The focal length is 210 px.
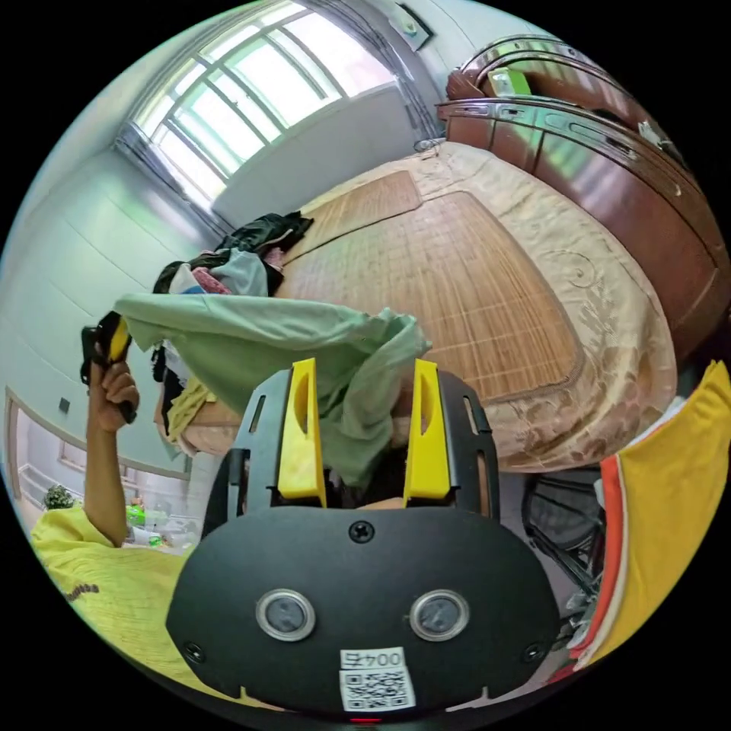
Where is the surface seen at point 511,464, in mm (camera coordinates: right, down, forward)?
(353, 218, 408)

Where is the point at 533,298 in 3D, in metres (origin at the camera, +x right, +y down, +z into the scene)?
(0.424, -0.182, 0.414)

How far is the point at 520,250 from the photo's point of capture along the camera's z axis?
0.483m

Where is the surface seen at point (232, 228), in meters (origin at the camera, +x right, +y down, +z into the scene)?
(-2.195, -2.407, 2.721)

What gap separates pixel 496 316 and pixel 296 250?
1.268m

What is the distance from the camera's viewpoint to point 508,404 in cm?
36.2

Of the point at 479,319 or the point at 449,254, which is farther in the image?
the point at 449,254

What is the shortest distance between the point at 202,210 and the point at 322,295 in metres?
3.640

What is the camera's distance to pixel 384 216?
929 millimetres

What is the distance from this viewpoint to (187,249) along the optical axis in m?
2.372

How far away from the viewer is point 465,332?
18.60 inches

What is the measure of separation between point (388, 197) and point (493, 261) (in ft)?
3.034

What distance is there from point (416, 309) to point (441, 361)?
0.187 metres

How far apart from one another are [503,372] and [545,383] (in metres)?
0.092

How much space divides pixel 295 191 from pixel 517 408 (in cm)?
356.8

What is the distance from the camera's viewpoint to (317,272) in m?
0.948

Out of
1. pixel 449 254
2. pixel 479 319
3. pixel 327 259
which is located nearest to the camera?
pixel 479 319

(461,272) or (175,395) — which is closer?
(461,272)

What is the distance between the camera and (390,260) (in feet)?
2.411

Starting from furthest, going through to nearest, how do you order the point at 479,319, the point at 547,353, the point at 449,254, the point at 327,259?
the point at 327,259, the point at 449,254, the point at 479,319, the point at 547,353

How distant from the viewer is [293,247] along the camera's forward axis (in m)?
1.296

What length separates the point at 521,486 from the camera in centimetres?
80.6

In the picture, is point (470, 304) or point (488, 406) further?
point (470, 304)
